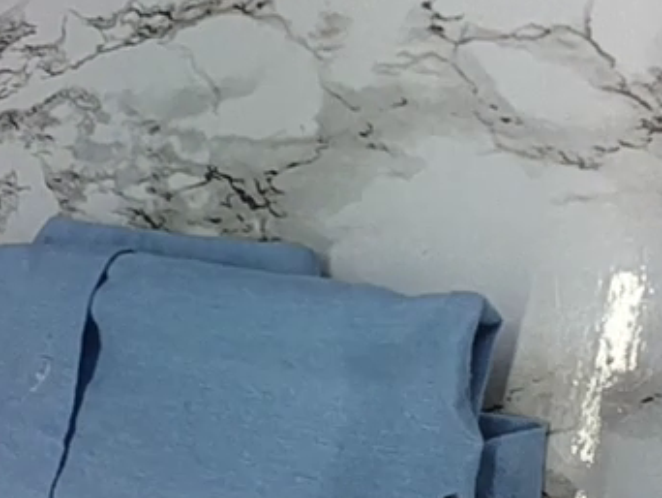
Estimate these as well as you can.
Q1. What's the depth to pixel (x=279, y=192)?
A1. approx. 212 millimetres

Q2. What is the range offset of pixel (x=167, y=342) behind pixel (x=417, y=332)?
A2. approx. 31 millimetres

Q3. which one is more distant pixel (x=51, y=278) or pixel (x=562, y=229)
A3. pixel (x=51, y=278)

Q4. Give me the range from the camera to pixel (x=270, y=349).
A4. approx. 169 millimetres

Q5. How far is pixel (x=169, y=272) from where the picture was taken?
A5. approx. 182 millimetres

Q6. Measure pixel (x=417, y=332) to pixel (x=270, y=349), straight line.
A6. approx. 40 millimetres

